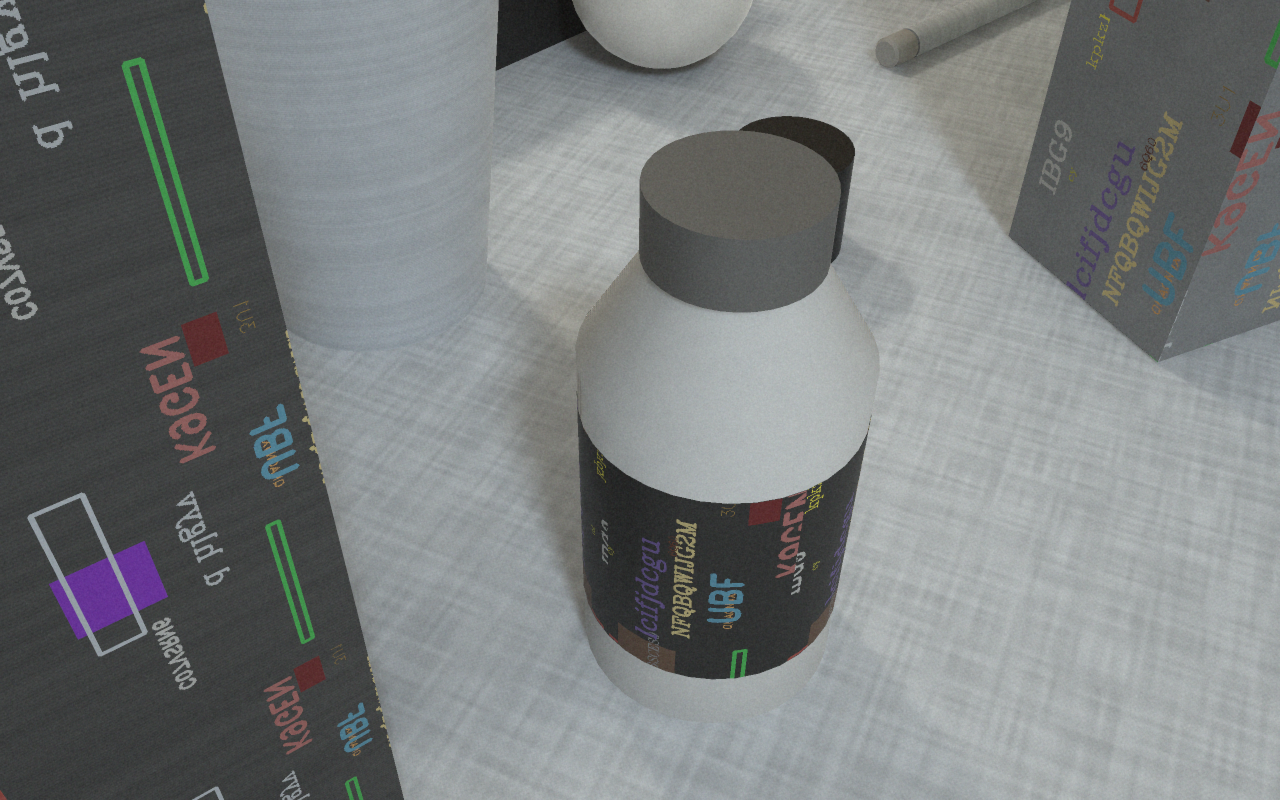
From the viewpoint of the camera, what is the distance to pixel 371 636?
24.5 centimetres

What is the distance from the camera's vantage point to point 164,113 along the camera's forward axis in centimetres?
11.0

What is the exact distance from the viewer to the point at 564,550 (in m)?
0.262

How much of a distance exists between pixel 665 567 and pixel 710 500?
0.020 meters

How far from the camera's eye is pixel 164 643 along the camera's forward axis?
0.149 m

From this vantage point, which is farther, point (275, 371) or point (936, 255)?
point (936, 255)

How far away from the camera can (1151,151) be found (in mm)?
292

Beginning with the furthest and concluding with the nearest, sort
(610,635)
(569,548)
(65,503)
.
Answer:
(569,548) → (610,635) → (65,503)

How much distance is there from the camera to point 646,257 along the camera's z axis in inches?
7.06

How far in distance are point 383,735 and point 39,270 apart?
10.3 cm

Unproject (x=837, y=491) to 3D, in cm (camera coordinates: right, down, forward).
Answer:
(3.3, 1.5, 19.7)

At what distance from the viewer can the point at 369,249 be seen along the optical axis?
0.935ft

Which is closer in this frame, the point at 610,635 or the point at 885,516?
the point at 610,635

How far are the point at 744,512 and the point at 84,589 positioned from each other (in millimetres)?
96

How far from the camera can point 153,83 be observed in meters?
0.108

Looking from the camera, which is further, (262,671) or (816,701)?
(816,701)

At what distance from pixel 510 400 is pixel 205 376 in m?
0.169

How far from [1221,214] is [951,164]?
11.4 cm

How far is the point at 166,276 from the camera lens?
0.394 ft

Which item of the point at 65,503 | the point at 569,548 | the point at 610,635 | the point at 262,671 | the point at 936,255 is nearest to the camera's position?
the point at 65,503

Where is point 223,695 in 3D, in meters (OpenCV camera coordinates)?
(-0.057, 0.040, 0.161)

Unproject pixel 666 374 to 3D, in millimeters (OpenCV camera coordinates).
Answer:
(4, -4, 180)

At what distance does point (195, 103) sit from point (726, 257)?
7.9cm
